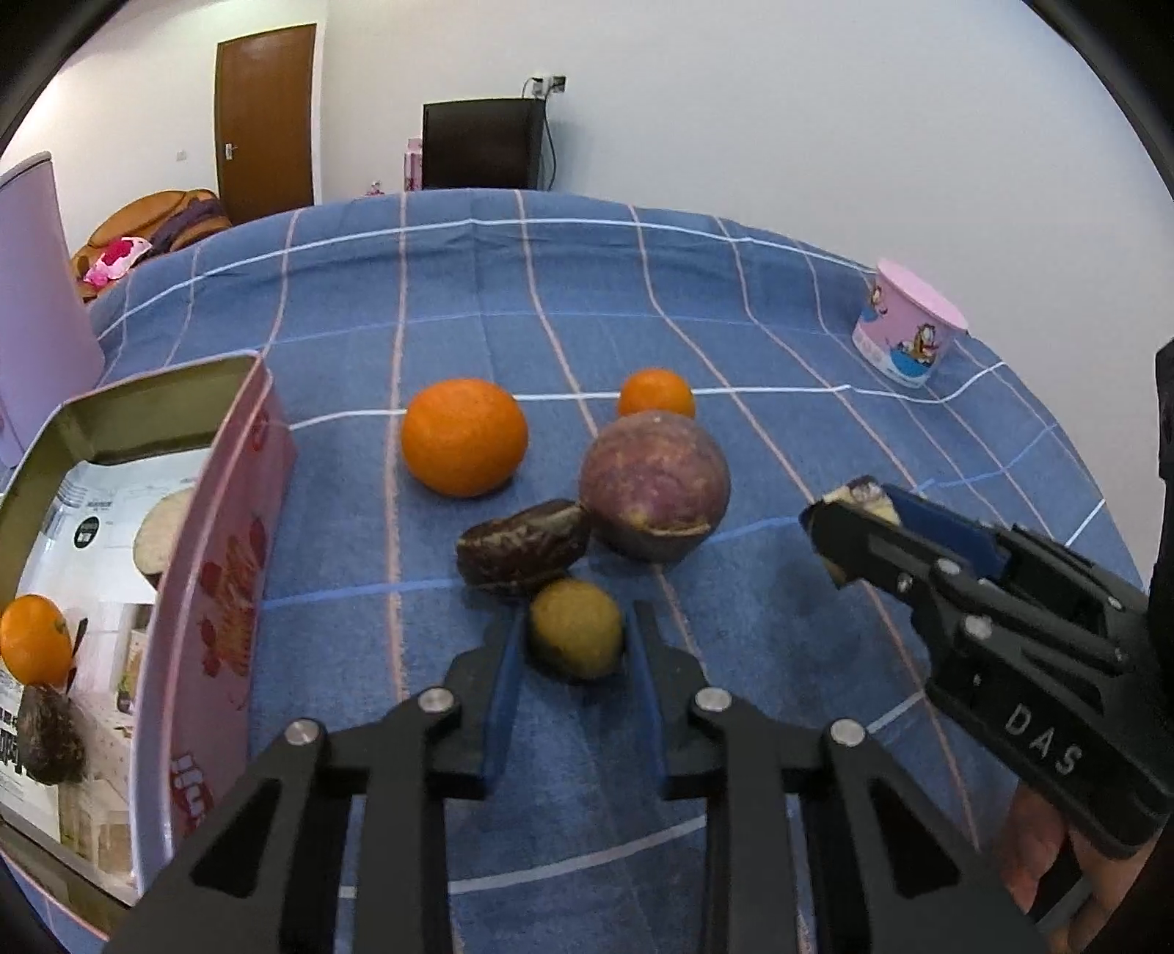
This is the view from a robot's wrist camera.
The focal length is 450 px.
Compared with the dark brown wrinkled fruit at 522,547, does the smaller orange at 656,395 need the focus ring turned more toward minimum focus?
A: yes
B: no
B
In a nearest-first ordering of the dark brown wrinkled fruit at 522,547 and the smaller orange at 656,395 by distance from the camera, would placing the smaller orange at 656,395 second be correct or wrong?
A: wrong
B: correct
B
